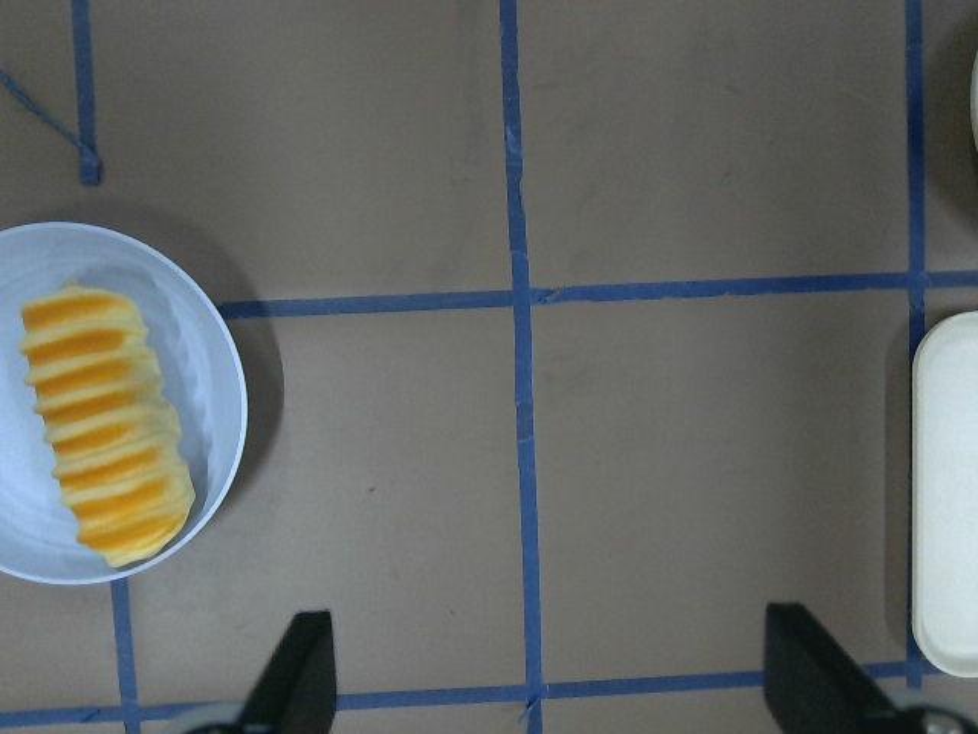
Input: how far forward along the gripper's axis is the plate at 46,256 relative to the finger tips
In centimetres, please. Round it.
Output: 25
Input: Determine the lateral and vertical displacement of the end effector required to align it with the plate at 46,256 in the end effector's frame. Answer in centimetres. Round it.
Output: 26 left, then 9 up
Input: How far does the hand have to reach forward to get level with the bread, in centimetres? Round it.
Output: 22
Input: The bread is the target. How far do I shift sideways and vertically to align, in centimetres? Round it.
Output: 22 left, then 3 up
